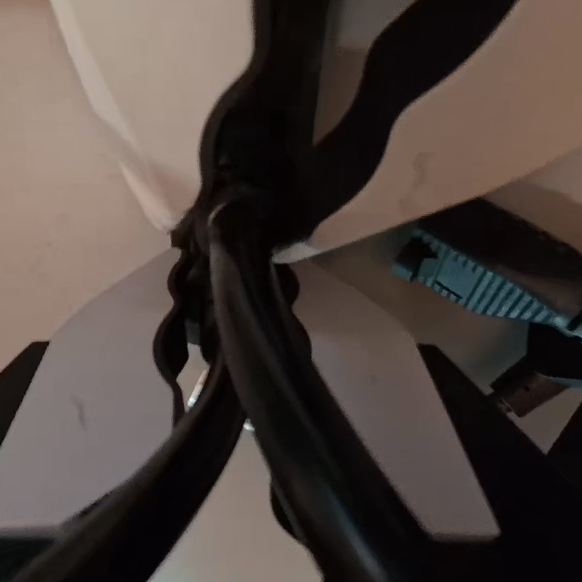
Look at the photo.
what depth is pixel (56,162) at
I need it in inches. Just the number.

5.9

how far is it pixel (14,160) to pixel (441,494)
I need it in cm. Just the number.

15.1

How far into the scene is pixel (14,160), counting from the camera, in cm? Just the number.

14.7

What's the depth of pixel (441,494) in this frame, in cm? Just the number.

7.0

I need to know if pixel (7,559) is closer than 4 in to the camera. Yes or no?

Yes

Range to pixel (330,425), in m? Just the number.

0.067

